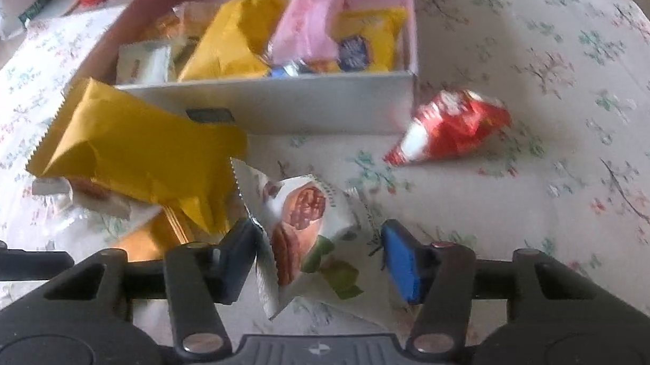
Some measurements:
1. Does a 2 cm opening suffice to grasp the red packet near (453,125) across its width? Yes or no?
no
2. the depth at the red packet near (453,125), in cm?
19.6 cm
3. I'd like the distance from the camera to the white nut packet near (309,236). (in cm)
11.8 cm
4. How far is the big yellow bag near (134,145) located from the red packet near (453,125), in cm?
16.5 cm
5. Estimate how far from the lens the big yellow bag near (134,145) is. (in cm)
18.6 cm
